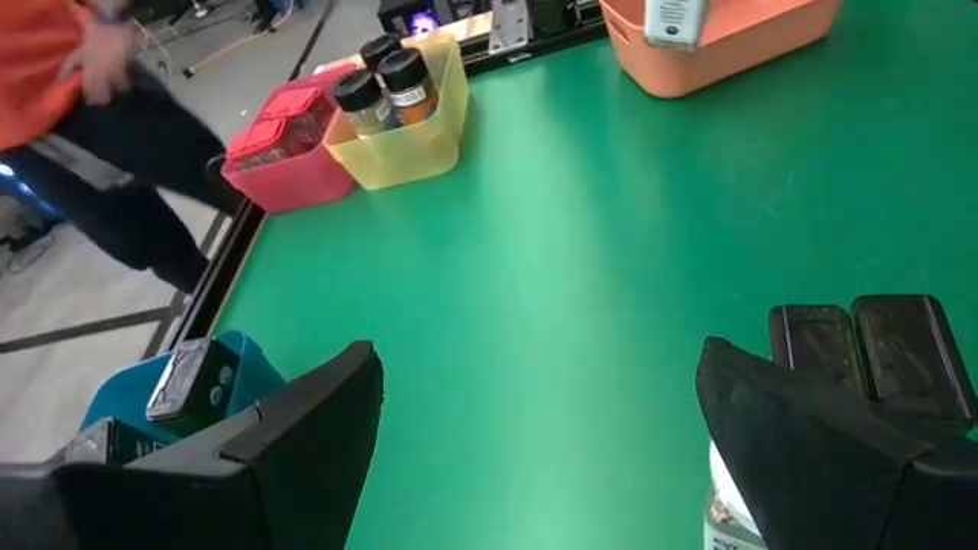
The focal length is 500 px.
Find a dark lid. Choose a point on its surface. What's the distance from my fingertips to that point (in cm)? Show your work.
Where the fingertips would meet: pixel (539, 366), depth ≈ 11.0 cm
Dark lid: pixel (358, 92), depth ≈ 45.9 cm
Ahead = object depth − fingertip depth = 45.9 − 11.0 = 34.9 cm
Right of the fingertips ≈ -13.6 cm
Down from the fingertips ≈ -19.4 cm
Straight-line distance = √(ahead² + right² + down²) = √(34.9² + (-13.6)² + (-19.4)²) = 42.2 cm
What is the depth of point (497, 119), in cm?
54.5
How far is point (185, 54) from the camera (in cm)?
404.1
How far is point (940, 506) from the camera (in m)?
0.054
